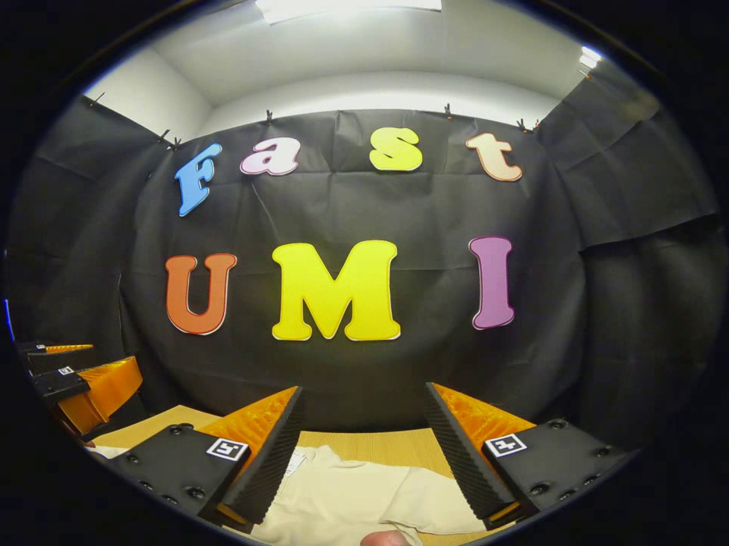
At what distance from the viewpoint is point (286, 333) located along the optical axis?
659mm

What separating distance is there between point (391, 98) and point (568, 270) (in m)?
1.207

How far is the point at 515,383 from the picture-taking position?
62.1cm

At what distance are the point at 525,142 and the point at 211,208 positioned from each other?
4.561 feet

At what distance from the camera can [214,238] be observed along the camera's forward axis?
2.374ft

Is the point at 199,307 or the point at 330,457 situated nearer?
the point at 330,457

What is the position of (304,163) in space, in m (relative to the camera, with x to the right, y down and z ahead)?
(-0.217, -0.452, 0.785)

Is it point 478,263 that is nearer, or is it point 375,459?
point 375,459

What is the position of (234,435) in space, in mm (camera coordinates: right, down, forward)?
(-56, 79, 71)

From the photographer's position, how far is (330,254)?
71.2 cm

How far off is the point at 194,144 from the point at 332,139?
72.9 cm

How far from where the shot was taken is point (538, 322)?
655 mm

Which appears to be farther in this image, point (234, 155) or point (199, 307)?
point (234, 155)

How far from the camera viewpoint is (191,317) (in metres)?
0.668

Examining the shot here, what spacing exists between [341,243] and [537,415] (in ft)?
3.257

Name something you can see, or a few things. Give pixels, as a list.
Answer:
- garment (363, 493)
- sleeve (439, 509)

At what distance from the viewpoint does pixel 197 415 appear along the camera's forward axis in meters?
0.547

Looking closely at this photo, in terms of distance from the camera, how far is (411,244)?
71.5 centimetres
